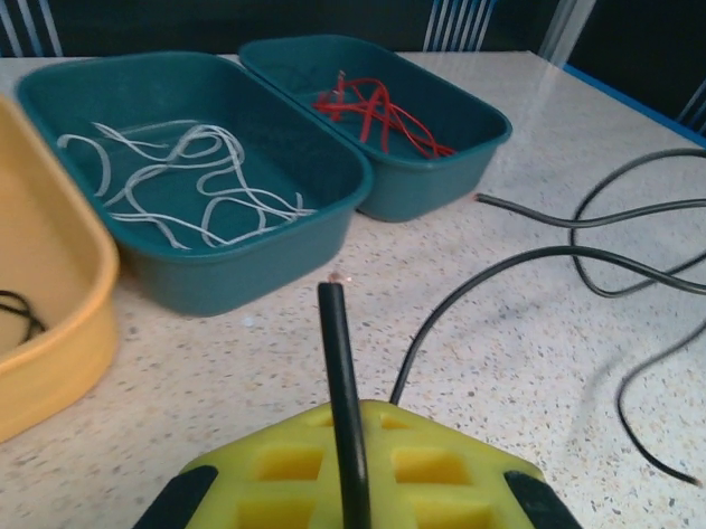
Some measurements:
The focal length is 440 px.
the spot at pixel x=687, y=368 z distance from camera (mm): 289
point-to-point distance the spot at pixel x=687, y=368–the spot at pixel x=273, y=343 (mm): 274
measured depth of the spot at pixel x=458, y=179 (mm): 345
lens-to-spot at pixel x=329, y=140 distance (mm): 308
